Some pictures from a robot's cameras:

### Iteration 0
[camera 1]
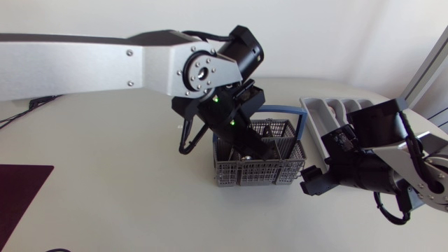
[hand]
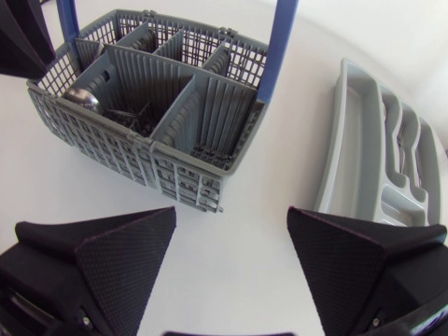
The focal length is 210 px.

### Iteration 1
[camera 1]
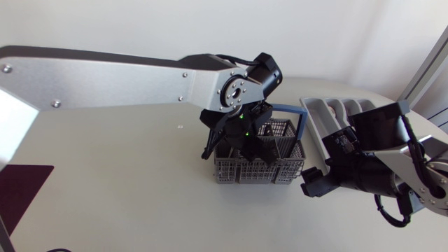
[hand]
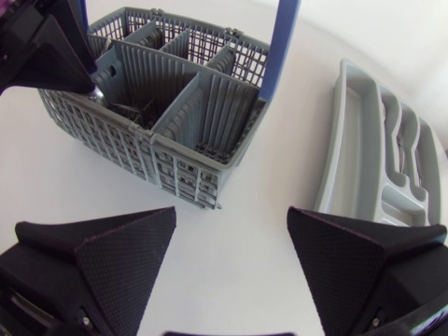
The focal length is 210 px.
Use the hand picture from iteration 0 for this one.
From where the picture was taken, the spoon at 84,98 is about 14 cm away.
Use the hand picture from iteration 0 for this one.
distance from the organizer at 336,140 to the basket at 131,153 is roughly 23 cm
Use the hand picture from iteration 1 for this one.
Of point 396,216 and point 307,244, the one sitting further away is point 396,216.
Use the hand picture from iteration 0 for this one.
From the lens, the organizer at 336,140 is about 24 cm away.
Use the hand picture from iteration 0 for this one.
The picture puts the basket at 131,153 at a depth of 14 cm.
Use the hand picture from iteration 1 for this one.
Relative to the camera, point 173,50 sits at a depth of 19 cm.
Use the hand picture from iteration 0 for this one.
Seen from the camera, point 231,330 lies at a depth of 18 cm.
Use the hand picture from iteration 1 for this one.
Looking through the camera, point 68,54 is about 9 cm away.
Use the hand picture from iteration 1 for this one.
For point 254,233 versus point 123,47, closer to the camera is point 123,47.
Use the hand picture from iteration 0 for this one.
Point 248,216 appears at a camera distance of 23 cm.
